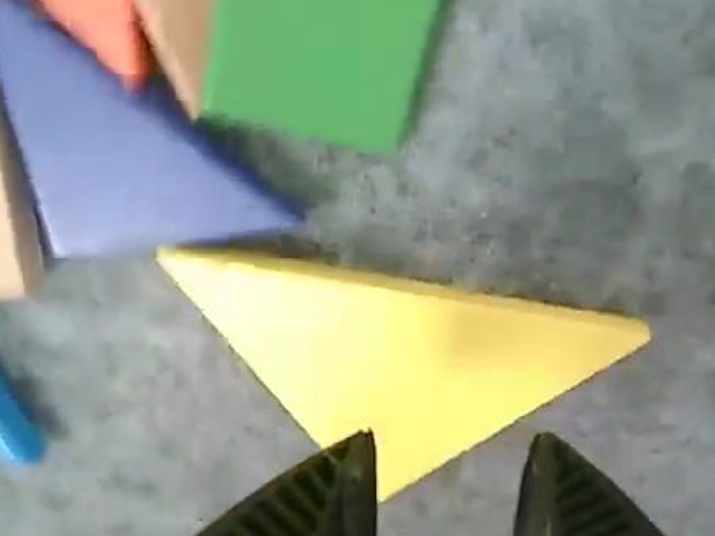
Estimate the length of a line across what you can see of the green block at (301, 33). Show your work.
True size ≈ 3.4 cm
Edge pixels: (212, 23), (426, 49)
Size in pixels = √((426 − 212)² + (49 − 23)²) = 216 px
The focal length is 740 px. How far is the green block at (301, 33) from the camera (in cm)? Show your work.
Depth = focal length × true size ÷ size in pixels = 740 × 3.4 ÷ 216 = 11.6 cm
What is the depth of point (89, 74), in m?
0.126
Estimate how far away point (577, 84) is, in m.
0.132
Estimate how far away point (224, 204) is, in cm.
13.3
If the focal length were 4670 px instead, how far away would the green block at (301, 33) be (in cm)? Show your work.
Depth = focal length × true size ÷ size in pixels = 4670 × 3.4 ÷ 216 = 73.5 cm
